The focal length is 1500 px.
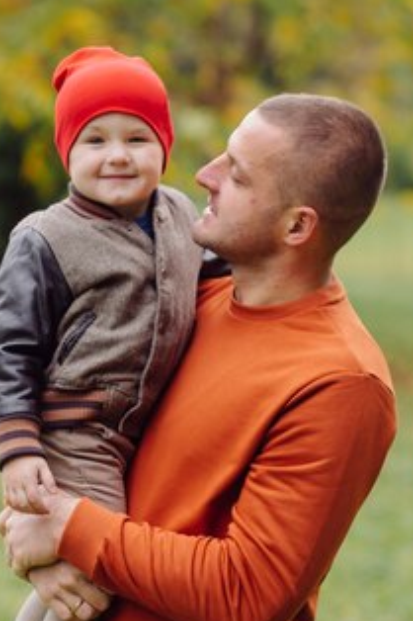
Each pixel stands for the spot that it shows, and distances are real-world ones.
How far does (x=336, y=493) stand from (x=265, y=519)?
11 centimetres

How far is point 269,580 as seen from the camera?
2225mm

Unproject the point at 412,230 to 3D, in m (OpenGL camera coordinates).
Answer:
(5.01, 1.96, -36.83)

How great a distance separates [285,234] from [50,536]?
59cm

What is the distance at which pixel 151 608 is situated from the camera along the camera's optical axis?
2.30m

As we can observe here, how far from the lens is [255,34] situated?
1353 cm

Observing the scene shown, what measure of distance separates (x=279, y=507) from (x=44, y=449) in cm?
43

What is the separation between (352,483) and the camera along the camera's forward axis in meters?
2.23

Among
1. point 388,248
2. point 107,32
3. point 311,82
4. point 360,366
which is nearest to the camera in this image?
point 360,366

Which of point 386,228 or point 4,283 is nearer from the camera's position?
point 4,283

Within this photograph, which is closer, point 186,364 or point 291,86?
point 186,364

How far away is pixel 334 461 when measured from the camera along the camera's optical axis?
2198 mm

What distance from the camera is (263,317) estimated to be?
2.36 m

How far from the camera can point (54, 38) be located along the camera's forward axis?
11440mm

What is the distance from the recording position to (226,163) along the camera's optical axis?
2.37 meters

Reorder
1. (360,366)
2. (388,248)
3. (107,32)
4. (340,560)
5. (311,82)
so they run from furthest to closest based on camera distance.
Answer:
(388,248) > (311,82) > (107,32) > (340,560) > (360,366)

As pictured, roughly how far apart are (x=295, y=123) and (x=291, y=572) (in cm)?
67

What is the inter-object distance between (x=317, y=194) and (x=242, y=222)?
0.12 m

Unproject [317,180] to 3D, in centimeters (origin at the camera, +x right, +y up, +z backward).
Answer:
(17, 20, -228)

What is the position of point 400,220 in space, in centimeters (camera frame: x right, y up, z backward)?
(477, 222, -3725)

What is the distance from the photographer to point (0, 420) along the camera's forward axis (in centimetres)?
235

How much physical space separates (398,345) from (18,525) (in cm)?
1367

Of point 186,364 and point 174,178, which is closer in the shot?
point 186,364
